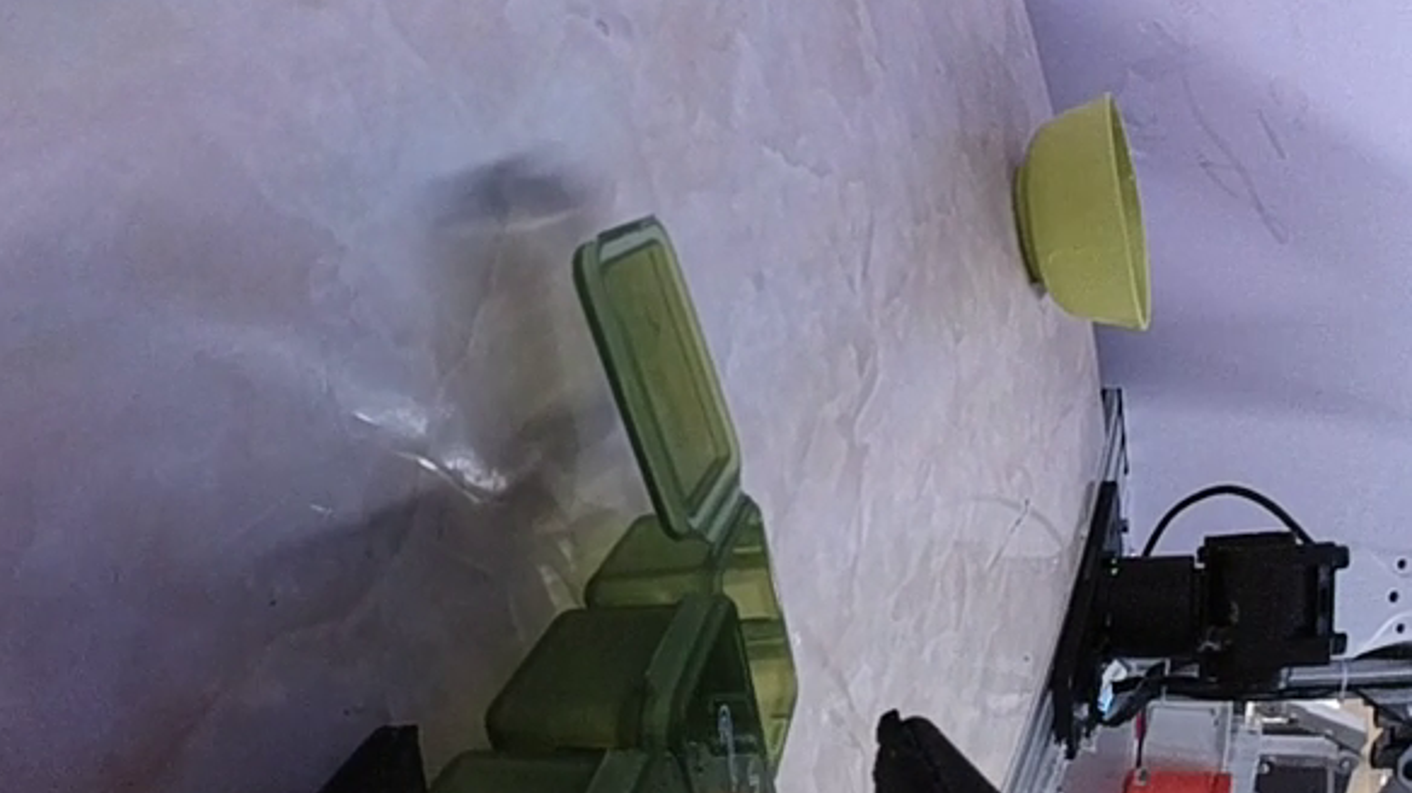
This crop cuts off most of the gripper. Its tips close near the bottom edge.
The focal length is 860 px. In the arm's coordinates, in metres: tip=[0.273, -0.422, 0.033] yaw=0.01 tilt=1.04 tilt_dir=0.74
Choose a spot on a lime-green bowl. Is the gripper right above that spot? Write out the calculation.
Lime-green bowl: at (1077, 184)
Going straight down, the gripper lands at: (652, 765)
Offset right in the picture: about 0.284 m
Offset up in the picture: about 0.148 m
Picture right, in the arm's axes = (cos(yaw), sin(yaw)) = (cos(0.01), sin(0.01)) = (1.000, 0.010)
Picture up, in the arm's axes = (-sin(yaw), cos(yaw)) = (-0.010, 1.000)
Move = offset right * picture right + offset up * picture up = 0.284 * (1.000, 0.010) + 0.148 * (-0.010, 1.000) = (0.283, 0.151) m
Goal = tip + move = (0.273, -0.422) + (0.283, 0.151) = (0.556, -0.271) m
Length of the move = sqrt(0.283^2 + 0.151^2) = 0.321 m
Lined up (within 0.02 m)? 0.321 >= 0.02, so no
